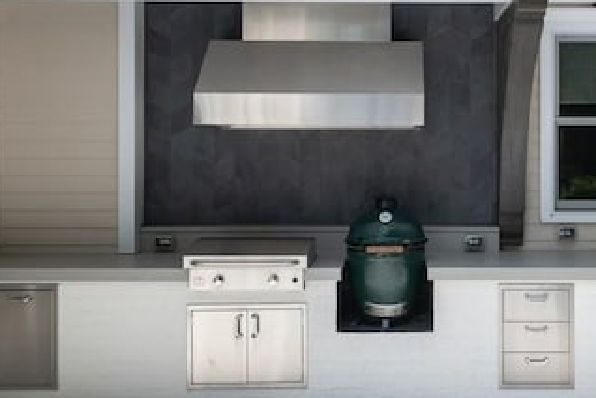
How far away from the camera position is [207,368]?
17.3 feet

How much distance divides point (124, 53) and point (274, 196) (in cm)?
146

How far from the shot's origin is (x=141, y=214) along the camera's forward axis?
6037mm

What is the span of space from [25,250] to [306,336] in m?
2.23

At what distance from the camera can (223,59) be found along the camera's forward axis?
5.38 meters

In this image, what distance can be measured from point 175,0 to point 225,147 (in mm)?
1126

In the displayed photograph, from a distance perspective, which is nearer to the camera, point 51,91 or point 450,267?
point 450,267

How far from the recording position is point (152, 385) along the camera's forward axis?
5.34 meters

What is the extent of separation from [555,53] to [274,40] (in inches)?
79.8

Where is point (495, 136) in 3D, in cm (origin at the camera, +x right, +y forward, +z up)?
(141, 568, 45)

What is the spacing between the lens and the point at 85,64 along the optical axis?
19.7 ft

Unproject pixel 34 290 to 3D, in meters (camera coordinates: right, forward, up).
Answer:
(-1.61, 5.39, -0.55)

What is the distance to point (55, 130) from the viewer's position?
6.06m

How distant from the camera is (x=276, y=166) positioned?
19.5 ft

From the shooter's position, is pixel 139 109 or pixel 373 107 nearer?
pixel 373 107

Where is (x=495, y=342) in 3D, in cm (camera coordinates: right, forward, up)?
(123, 501, -89)

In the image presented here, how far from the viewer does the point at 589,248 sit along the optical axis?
5.66 metres

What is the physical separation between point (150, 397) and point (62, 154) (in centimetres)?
186

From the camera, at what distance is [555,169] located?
226 inches

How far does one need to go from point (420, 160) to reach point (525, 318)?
141 centimetres
